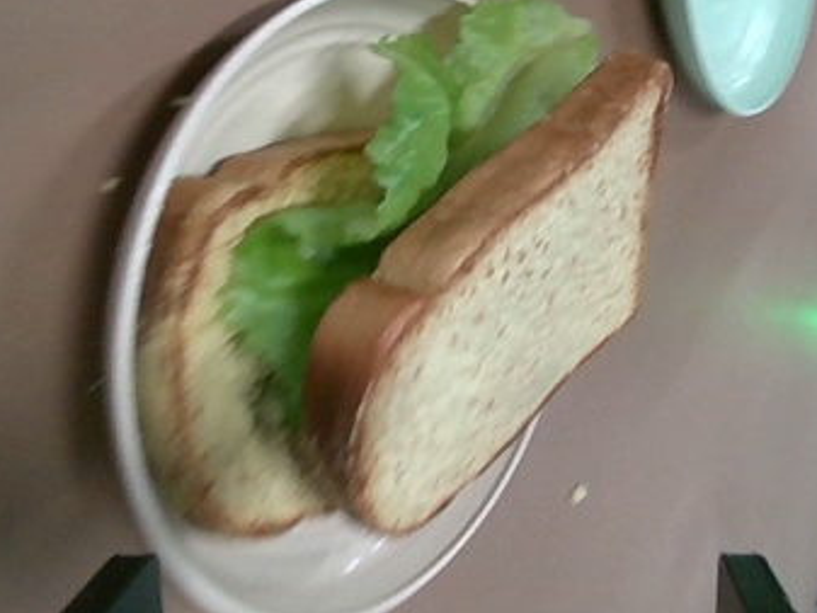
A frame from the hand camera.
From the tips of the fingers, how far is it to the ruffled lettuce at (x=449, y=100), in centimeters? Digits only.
13.9
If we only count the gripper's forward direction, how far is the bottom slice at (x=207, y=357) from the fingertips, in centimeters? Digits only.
7.5
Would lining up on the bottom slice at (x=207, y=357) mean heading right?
no
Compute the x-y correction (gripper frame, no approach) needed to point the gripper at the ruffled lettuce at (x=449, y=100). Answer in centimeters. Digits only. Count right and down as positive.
-0.5, -8.6
